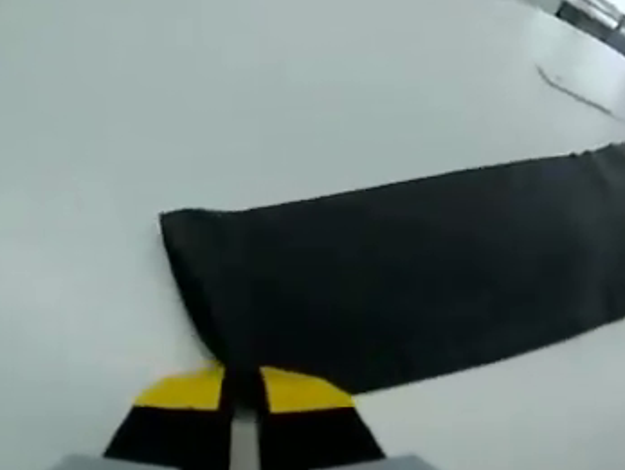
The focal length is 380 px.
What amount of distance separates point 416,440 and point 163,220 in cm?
14.3

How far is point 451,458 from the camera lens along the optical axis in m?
0.124

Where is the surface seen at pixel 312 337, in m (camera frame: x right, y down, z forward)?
(0.001, 0.040, 0.146)

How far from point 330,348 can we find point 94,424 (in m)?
0.093

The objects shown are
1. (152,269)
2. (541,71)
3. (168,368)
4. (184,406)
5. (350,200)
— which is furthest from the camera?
(541,71)

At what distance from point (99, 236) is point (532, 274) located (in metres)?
0.222

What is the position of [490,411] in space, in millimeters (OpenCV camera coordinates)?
(78, 73, 137)

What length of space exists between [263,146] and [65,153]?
0.385 feet

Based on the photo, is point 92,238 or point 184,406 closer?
point 184,406

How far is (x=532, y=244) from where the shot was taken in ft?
0.659

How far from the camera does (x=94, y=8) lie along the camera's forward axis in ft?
1.116

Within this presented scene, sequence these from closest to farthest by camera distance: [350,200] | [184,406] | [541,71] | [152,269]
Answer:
[184,406]
[152,269]
[350,200]
[541,71]

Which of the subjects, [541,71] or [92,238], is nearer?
[92,238]

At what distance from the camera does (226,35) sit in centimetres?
30.7

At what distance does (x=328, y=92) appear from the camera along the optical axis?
10.29 inches

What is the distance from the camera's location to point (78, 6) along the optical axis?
1.132 feet

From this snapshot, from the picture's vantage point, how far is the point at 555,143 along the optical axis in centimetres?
28.9

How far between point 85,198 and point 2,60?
24.8 centimetres

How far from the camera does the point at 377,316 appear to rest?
0.516ft

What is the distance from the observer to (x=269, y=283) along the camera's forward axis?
15.7 centimetres

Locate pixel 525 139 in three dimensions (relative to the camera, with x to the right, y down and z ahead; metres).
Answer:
(0.181, -0.075, 0.278)

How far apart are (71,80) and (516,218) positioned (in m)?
0.327
